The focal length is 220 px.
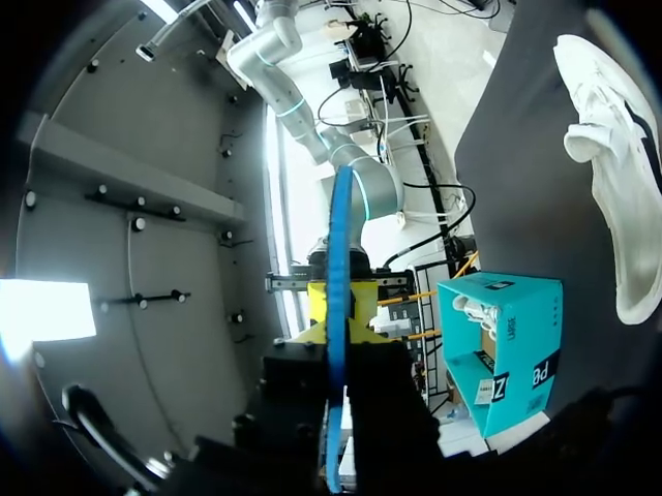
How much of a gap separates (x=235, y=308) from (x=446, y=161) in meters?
3.666

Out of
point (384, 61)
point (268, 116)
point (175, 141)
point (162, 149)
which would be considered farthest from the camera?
point (268, 116)

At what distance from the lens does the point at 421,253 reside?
2936 mm

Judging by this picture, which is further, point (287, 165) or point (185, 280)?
point (287, 165)

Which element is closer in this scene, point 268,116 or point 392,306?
point 392,306

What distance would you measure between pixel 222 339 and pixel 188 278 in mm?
1034

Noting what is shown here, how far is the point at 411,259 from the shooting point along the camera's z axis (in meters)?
2.955

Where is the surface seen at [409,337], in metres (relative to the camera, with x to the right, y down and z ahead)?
(0.875, 1.133, 2.339)

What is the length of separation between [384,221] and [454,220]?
101.1 cm

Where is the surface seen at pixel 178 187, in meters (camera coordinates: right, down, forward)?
(-1.851, -0.651, 2.008)

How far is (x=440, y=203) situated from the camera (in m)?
2.988

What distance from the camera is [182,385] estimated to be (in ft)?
5.641

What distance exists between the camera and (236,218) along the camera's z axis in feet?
9.843

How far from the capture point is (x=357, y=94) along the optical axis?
10.720ft

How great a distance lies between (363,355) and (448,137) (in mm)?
2605

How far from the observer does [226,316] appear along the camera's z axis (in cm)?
285.5

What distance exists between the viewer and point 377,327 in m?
2.793

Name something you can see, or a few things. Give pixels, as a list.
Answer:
- insole [338,227]
